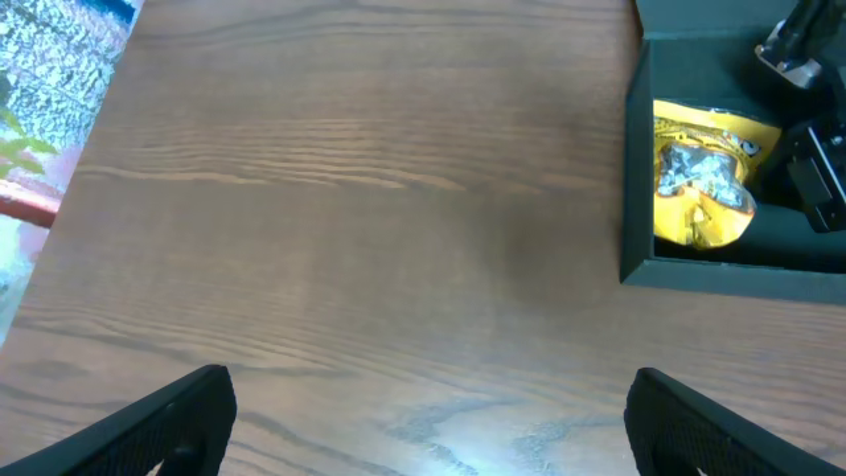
State whether the box @ (x=701, y=70) appears left or right of the gripper.
=> right
State whether the yellow candy bag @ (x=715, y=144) appears left or right of the gripper.
=> right
how far in front of the tool tip is the box @ (x=701, y=70), along the approach
[centimetres]
=> 30.0cm
Looking down the gripper's axis, how far ahead of the tips is the yellow candy bag (centimetres)?
=> 25.5cm
wrist cam: the box @ (x=701, y=70) above or below the jaws' center line, how far
[centimetres]
=> up by 4.2cm
